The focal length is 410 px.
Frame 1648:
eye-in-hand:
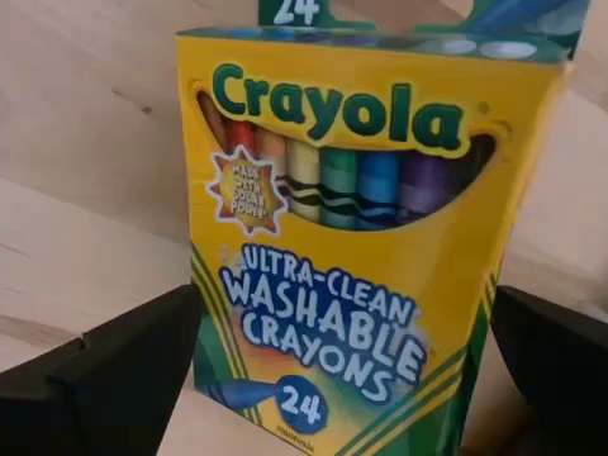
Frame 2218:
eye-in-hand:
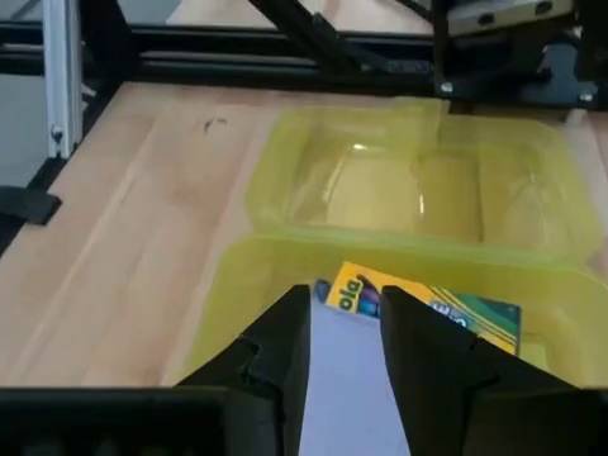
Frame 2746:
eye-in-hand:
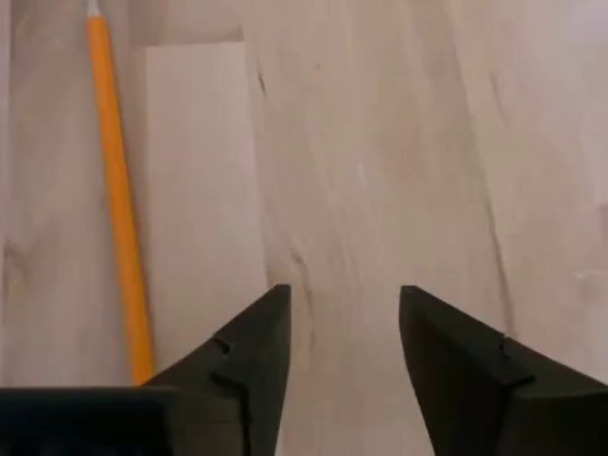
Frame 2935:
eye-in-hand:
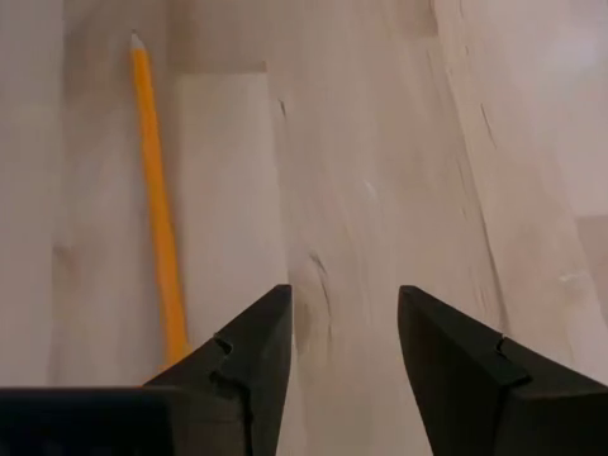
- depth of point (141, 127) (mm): 181
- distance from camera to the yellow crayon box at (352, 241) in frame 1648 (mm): 83
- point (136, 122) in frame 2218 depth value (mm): 367
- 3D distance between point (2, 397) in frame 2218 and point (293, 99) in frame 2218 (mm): 357
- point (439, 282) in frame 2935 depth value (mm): 177
